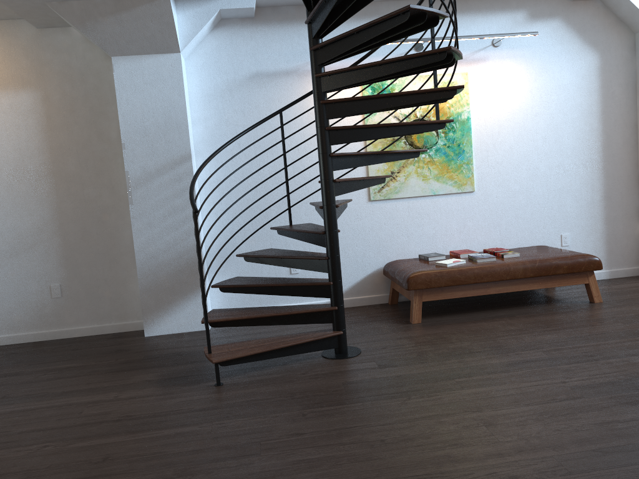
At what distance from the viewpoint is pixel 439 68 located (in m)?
3.73

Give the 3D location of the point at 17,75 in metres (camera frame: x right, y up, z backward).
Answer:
(-2.77, 1.51, -5.09)

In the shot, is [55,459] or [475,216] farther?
[475,216]

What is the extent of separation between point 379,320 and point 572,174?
8.75ft

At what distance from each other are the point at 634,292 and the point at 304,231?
3.29 metres

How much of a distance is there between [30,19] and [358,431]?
4.42 metres

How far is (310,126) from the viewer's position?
544 centimetres

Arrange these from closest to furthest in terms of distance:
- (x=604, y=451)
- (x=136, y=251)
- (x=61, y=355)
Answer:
(x=604, y=451) < (x=61, y=355) < (x=136, y=251)

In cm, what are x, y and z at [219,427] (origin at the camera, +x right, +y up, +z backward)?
(-55, -103, -303)

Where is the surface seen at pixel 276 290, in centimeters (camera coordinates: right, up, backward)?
(-33, -39, -423)

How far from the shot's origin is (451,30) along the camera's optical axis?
551 cm

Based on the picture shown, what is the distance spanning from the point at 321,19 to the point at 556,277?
10.1 ft

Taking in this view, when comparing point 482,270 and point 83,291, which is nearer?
point 482,270

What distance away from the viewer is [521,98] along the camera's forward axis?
18.6 ft

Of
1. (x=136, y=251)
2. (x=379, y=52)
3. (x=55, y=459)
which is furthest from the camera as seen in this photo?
(x=379, y=52)

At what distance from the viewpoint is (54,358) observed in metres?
4.66

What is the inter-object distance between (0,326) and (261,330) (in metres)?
2.52

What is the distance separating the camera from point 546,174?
5768mm

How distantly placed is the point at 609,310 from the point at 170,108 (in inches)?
166

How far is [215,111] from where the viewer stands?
209 inches

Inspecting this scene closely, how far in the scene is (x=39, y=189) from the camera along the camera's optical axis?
5200 mm

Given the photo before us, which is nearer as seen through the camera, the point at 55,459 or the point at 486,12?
the point at 55,459

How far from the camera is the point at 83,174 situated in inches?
206
